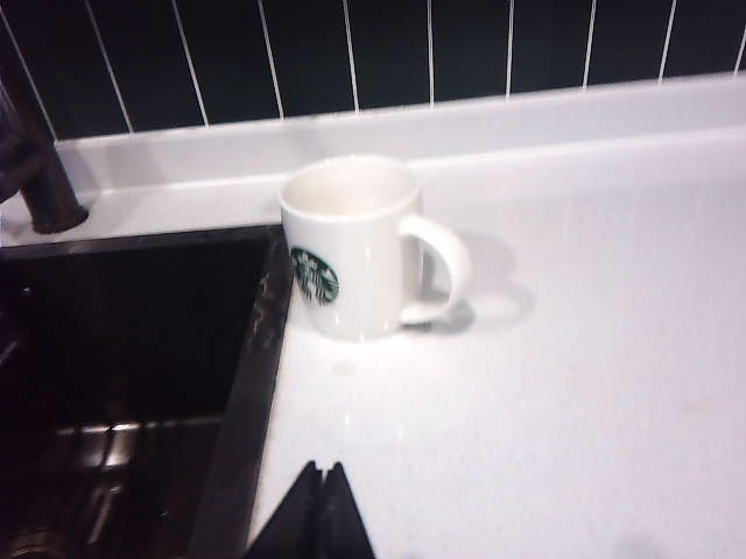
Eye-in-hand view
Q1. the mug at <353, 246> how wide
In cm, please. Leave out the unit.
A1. 9.2

